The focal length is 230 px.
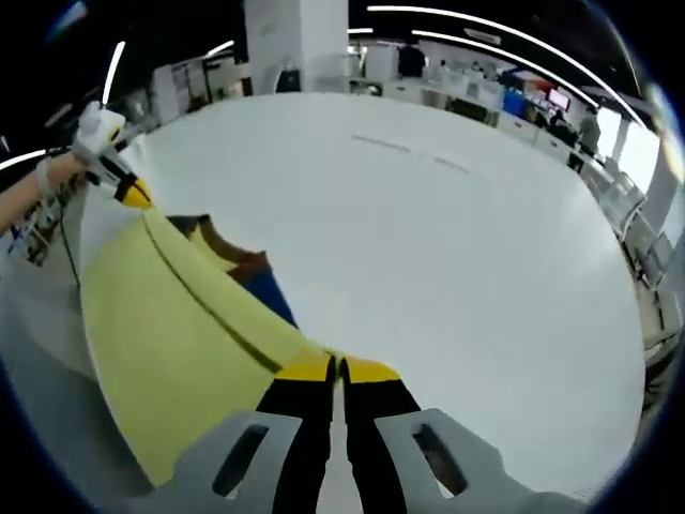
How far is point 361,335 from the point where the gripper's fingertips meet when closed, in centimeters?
2.9

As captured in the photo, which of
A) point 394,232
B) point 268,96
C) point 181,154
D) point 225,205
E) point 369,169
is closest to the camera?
point 394,232

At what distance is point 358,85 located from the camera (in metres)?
2.37

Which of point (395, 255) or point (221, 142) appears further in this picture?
point (221, 142)

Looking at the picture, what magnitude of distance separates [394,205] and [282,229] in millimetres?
133

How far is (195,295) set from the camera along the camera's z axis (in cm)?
17.5

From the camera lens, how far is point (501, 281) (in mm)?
181

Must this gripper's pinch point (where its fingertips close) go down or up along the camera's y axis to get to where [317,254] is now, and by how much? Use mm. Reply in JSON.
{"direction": "up", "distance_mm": 59}

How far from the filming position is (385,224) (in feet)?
0.78

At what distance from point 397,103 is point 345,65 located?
1791 millimetres

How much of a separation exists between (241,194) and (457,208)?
291mm

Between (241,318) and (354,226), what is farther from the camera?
(354,226)

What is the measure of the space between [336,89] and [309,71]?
0.44 metres

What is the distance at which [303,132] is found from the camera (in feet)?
1.53

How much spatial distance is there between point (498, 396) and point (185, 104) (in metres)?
6.85

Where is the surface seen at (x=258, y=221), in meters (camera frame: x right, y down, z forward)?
(-0.091, -0.042, 0.246)

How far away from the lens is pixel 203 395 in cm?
11.6

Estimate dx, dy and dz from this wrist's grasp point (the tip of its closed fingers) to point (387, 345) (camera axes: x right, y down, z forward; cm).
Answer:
(2.4, 0.6, 2.3)

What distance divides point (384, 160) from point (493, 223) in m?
0.20

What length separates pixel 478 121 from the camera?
2151 millimetres

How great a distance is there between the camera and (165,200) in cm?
30.3

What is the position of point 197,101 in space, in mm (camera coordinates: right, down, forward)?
(-3645, -4063, 3970)

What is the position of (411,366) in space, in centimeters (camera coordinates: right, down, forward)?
(5.0, 7.5, 13.8)

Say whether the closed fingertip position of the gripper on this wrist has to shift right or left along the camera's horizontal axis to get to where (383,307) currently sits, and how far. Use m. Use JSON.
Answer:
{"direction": "right", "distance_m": 0.024}

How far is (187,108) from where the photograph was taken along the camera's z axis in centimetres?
396.7

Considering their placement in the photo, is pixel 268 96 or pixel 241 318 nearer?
pixel 241 318

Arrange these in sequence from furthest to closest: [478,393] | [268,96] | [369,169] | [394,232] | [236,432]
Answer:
[268,96]
[369,169]
[394,232]
[478,393]
[236,432]
